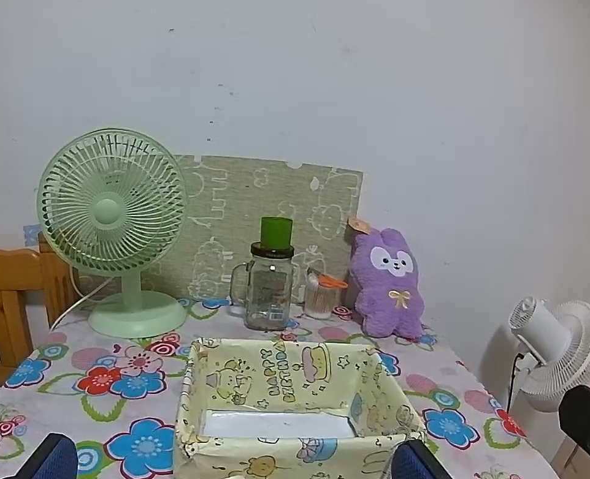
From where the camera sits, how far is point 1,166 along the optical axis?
23.61 inches

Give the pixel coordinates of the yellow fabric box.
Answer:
(291, 422)

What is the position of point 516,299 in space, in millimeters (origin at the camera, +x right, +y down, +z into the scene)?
(603, 122, 890)

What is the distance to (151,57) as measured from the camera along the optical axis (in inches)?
24.76

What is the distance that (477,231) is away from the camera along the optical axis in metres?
0.826

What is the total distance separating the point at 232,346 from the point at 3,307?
614 mm

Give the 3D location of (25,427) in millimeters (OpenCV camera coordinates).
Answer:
(-290, 190, 292)

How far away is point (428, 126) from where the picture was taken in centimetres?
75.5

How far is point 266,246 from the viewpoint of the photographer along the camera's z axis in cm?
61.2

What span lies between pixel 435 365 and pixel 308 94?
1.764ft

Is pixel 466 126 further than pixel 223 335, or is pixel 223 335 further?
pixel 466 126

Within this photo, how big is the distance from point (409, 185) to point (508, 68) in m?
0.440

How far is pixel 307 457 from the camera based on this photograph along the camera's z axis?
0.232m

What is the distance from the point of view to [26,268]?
617mm

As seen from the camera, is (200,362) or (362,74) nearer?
(200,362)

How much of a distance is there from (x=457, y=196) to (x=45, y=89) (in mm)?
887

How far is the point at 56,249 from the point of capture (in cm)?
46.9

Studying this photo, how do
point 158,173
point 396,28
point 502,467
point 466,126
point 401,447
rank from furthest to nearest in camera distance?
point 466,126 → point 396,28 → point 158,173 → point 502,467 → point 401,447
